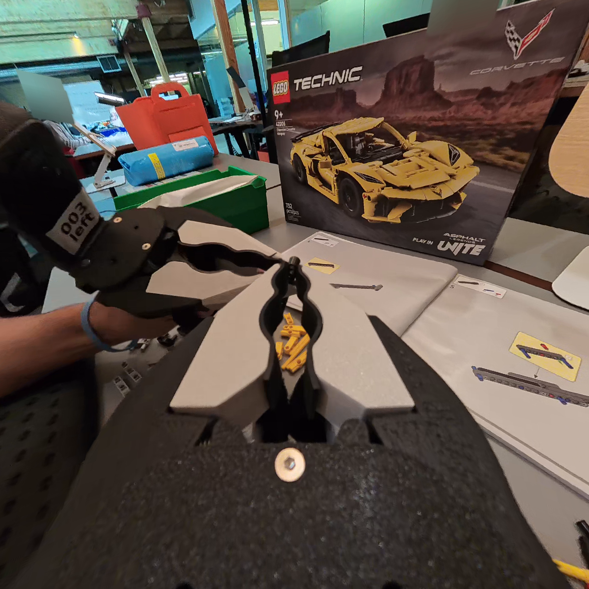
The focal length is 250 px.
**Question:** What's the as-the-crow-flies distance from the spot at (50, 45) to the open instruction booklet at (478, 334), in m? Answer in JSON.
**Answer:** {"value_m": 7.521}

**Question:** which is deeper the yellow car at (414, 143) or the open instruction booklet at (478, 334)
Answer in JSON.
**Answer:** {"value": "yellow car"}

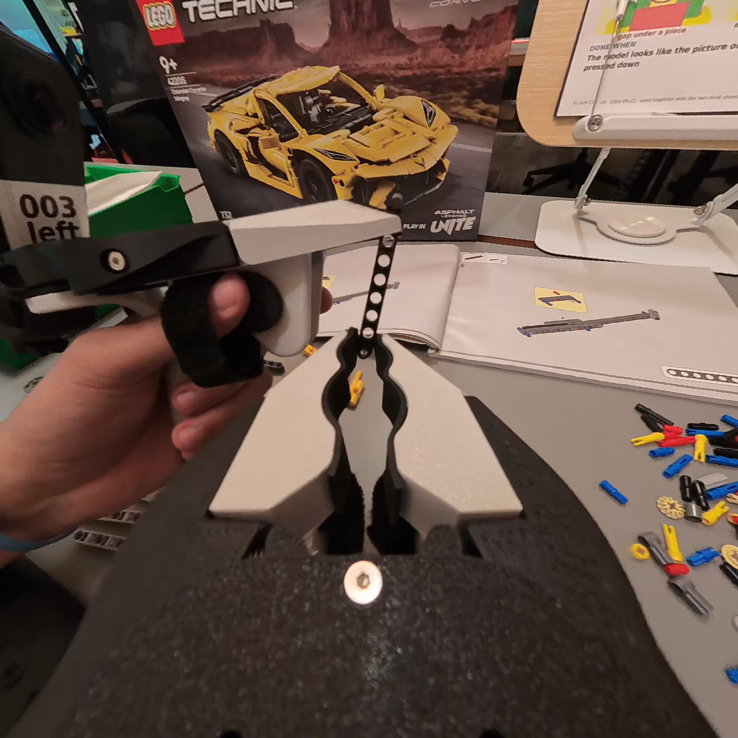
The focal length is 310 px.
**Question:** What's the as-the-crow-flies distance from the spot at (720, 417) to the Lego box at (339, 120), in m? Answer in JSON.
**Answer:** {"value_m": 0.452}

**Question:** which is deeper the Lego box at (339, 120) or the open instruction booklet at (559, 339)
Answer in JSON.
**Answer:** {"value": "Lego box"}

